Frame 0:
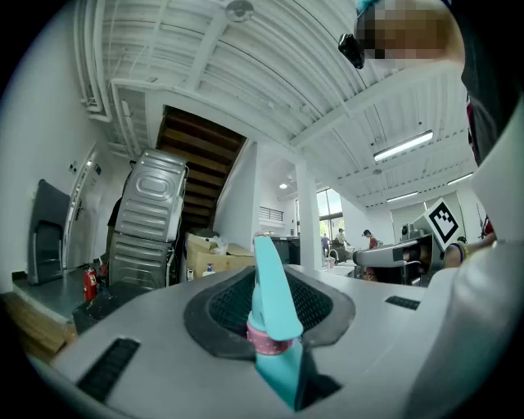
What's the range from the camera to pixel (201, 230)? Measured from the camera, pixel (201, 230) is 5.5 ft away.
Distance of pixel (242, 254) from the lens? Relative to the camera, pixel (242, 254) sits at a depth of 3.3 ft.
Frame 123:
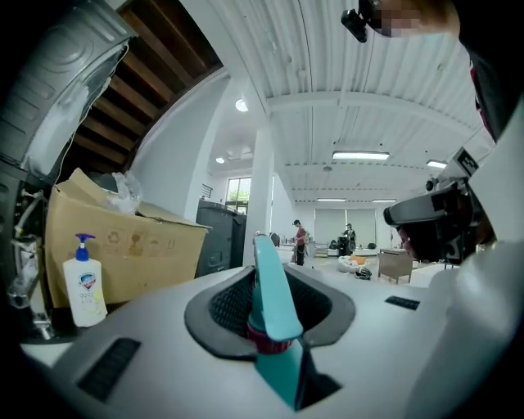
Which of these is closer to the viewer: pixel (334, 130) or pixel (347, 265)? From the camera's viewpoint, the closer of pixel (334, 130) and pixel (347, 265) is pixel (334, 130).
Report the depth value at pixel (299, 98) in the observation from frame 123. The distance from the camera to pixel (299, 98) in the observation from frame 123 is 4.2 ft.
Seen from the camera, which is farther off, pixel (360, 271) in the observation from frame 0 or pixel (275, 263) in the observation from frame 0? As for pixel (360, 271) in the observation from frame 0 and pixel (275, 263) in the observation from frame 0, the farther away is pixel (360, 271) in the observation from frame 0.
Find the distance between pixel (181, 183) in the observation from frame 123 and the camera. The estimated depth of pixel (181, 183) in the observation from frame 123 from the camera is 2.3 ft.
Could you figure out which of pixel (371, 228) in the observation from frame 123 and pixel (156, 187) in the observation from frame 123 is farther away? Of pixel (371, 228) in the observation from frame 123 and pixel (156, 187) in the observation from frame 123, the one with the larger depth is pixel (371, 228) in the observation from frame 123.
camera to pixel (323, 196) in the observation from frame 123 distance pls From where the picture was taken, pixel (323, 196) in the observation from frame 123 is about 15.9 ft away.
